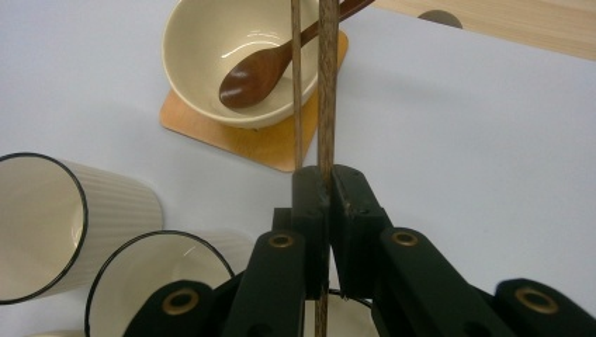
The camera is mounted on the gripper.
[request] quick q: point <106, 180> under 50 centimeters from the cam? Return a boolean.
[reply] True
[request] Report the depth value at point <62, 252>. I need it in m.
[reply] 0.250
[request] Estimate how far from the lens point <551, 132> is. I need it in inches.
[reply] 10.0
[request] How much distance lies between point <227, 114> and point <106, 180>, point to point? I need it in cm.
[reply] 10.1
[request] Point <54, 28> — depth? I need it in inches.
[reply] 12.1
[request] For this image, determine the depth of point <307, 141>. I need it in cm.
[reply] 26.4
